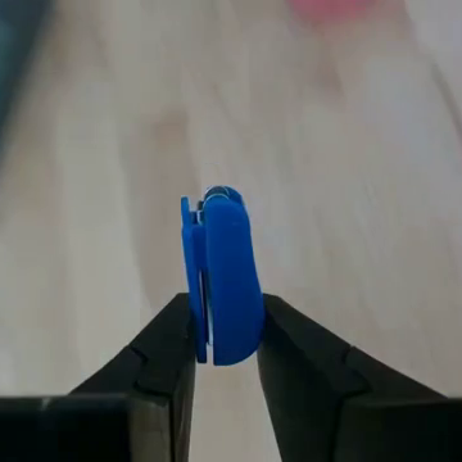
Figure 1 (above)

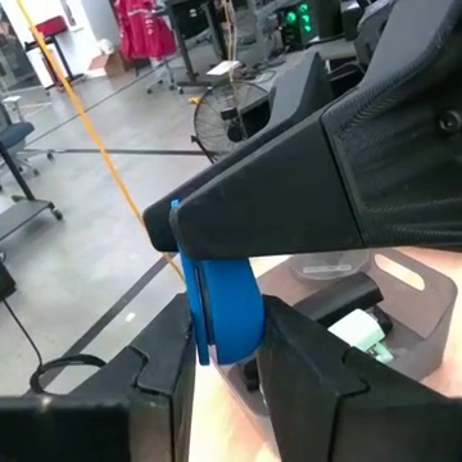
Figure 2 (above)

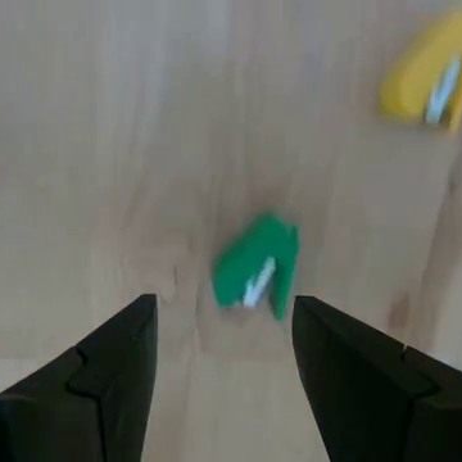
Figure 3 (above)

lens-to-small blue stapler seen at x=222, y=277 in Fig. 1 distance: 3.4 in.
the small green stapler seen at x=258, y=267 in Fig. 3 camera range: 6.3 in.
